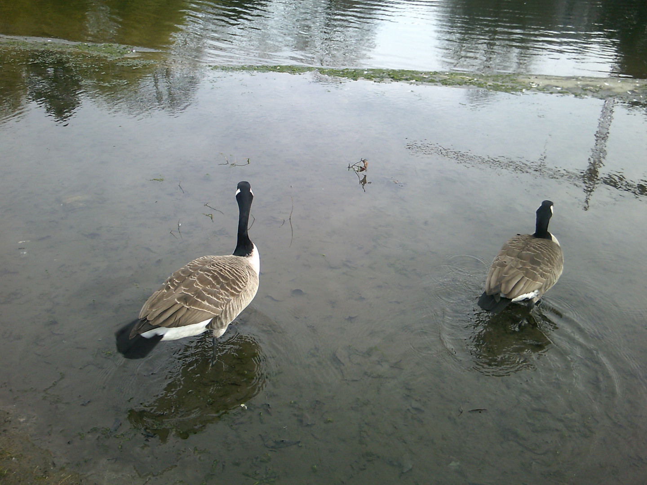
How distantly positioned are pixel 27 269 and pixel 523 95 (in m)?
11.5

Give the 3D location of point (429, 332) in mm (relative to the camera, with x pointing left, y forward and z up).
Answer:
(-1139, 4629, -965)

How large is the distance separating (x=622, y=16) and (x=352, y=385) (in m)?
26.4

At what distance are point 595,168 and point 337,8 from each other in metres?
18.6

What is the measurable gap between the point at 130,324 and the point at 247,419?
1310mm

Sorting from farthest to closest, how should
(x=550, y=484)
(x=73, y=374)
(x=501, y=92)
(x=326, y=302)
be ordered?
(x=501, y=92), (x=326, y=302), (x=73, y=374), (x=550, y=484)

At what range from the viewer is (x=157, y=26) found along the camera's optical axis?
16906 mm

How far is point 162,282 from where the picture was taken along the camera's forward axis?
5.06m

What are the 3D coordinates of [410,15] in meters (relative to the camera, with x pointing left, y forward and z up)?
(-4.51, 22.22, 11.73)

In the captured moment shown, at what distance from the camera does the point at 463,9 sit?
23797mm

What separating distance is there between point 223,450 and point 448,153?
6.66 metres

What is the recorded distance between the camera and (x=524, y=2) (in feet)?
84.1

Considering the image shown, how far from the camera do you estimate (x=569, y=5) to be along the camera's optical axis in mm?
24547

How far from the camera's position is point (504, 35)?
1772 cm

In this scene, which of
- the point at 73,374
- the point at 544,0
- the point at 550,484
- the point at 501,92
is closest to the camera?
the point at 550,484

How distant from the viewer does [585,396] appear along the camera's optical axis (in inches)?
156

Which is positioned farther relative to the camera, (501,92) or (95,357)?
(501,92)

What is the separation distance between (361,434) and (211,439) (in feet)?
4.05

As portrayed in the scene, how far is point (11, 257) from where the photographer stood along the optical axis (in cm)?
521

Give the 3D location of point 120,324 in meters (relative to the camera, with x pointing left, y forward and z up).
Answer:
(2.13, 4.51, -0.86)

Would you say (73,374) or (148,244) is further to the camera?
(148,244)

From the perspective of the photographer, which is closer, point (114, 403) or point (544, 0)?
point (114, 403)

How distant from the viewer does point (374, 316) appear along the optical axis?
479 centimetres
